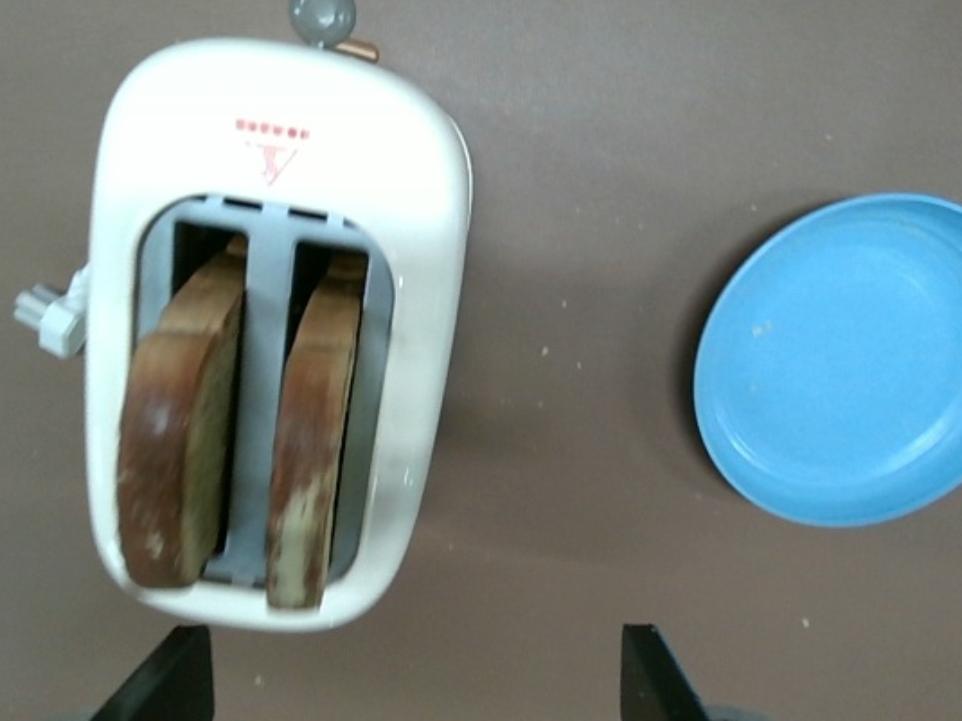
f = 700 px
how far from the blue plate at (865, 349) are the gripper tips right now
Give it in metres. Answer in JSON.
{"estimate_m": 0.353}
